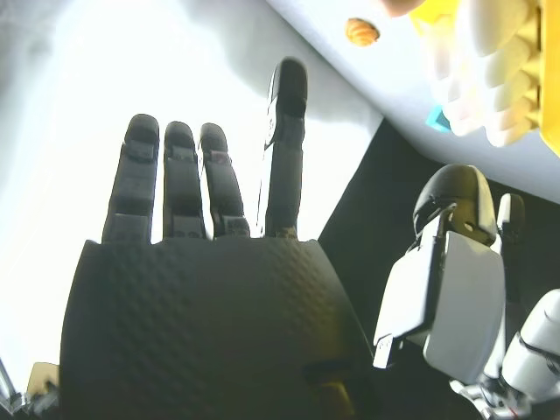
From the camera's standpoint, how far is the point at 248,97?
0.429 metres

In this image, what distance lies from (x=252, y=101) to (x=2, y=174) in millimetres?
343

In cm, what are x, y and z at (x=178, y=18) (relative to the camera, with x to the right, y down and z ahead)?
(-13.4, -25.5, 34.3)

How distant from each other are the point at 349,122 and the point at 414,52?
24.7 centimetres

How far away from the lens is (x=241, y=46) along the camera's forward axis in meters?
0.396

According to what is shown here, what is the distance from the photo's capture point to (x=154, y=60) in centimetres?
34.8

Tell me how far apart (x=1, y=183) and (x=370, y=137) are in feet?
2.067

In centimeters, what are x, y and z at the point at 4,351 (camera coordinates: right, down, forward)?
(-40.9, 19.7, 38.4)

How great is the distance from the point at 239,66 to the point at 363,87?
0.755 ft

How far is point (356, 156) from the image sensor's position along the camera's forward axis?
0.611 meters

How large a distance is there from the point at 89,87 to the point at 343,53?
34.9 centimetres

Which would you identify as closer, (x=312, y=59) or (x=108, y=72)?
(x=108, y=72)

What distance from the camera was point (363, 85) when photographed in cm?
48.7

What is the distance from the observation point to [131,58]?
33.5 cm

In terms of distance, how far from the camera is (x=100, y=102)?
13.24 inches

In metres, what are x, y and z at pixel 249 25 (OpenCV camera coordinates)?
(-0.047, -0.277, 0.391)

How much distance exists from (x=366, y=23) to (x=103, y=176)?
375 mm

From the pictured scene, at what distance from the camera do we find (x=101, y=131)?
346 mm

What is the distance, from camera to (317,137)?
53.1 cm

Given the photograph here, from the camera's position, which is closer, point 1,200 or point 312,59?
point 1,200
